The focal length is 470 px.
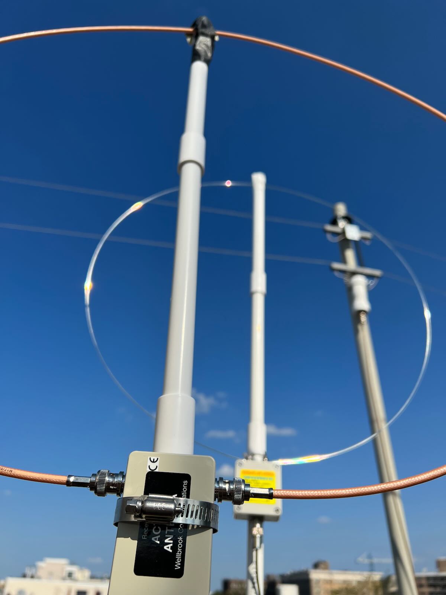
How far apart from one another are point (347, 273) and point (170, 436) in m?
5.96

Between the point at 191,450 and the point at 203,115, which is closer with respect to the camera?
the point at 191,450

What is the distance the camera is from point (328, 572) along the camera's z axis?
5091cm

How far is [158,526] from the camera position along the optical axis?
3.80 ft

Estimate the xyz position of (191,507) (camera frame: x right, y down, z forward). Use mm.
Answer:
(-77, 521, 1162)

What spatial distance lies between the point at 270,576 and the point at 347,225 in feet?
181

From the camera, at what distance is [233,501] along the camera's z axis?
1.28 m

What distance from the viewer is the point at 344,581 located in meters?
48.2

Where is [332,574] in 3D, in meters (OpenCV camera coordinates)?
(11.87, 30.14, 51.03)

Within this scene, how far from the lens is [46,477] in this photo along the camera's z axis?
123cm

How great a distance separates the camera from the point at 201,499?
1202 millimetres

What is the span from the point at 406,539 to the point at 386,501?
37 centimetres

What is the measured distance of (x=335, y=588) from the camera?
146 ft

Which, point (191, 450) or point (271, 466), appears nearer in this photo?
point (191, 450)

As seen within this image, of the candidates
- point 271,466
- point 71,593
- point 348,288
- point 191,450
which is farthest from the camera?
point 71,593

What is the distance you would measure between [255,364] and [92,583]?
5076cm

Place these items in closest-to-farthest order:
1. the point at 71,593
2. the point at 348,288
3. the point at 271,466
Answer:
the point at 271,466
the point at 348,288
the point at 71,593

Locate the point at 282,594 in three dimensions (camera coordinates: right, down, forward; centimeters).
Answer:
(47, 233, 368)

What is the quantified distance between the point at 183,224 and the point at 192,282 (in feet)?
0.84

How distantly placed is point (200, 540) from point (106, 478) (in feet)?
0.95

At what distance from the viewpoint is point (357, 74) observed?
2586mm

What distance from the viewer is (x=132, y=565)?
3.69 ft

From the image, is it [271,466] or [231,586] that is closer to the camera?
[271,466]
